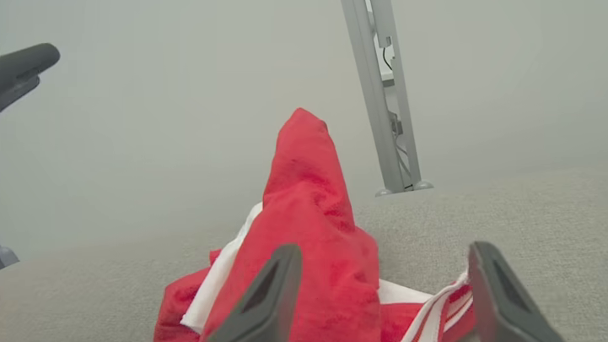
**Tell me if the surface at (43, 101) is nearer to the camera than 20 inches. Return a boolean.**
False

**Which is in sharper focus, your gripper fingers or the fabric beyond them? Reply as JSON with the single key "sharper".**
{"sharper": "fabric"}

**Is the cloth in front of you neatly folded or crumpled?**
It is crumpled, bunched up into a peak.

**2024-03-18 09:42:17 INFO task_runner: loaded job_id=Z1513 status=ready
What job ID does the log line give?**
Z1513

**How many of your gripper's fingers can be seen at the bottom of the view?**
Two fingers

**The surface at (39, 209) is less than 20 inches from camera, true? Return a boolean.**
False

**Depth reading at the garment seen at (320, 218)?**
9.0 inches

